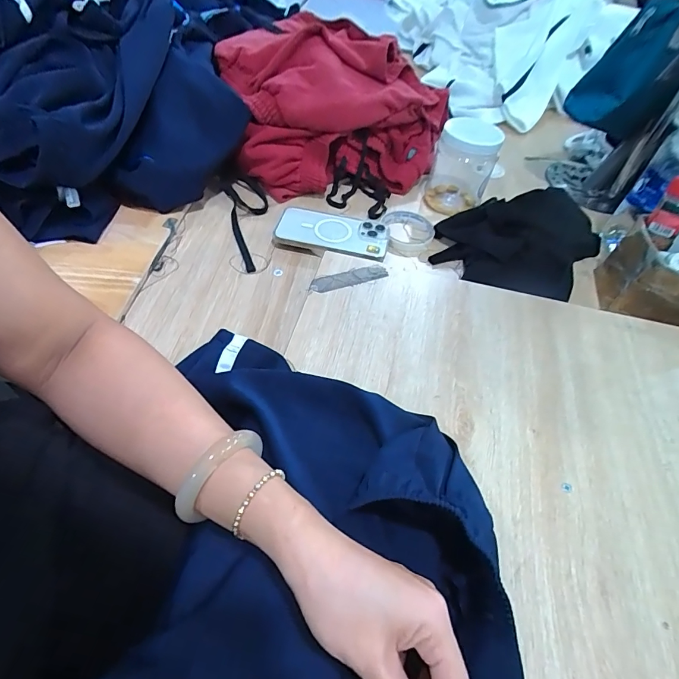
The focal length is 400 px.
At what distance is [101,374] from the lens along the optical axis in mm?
280

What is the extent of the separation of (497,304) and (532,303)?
0.044 meters

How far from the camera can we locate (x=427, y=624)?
21.3cm

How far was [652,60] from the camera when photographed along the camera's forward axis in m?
0.578

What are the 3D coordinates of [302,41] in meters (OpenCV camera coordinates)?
(-0.060, -0.478, 0.644)

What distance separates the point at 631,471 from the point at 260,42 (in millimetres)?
782

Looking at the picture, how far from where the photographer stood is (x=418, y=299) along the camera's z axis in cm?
48.3

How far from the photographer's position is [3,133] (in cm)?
48.4

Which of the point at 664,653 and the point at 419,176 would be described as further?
the point at 419,176

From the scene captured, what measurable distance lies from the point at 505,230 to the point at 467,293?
176mm

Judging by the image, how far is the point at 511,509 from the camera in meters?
0.341

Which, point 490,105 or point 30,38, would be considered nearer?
point 30,38

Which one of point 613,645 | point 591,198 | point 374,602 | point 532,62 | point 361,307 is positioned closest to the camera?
point 374,602

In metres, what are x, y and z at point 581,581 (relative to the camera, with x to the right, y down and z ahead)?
(0.186, 0.186, 0.309)

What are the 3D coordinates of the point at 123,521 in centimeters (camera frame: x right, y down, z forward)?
(-18.8, 15.9, 35.0)

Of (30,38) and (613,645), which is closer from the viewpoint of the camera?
(613,645)

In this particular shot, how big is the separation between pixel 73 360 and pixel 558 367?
45.2 centimetres

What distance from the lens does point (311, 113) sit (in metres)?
0.617

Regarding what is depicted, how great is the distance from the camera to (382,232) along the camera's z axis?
58.8cm

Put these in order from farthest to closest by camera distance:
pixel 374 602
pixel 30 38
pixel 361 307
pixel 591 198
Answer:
pixel 591 198 → pixel 30 38 → pixel 361 307 → pixel 374 602

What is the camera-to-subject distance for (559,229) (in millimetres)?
604

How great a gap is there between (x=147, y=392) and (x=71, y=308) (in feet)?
0.271

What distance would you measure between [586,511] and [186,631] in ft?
1.059
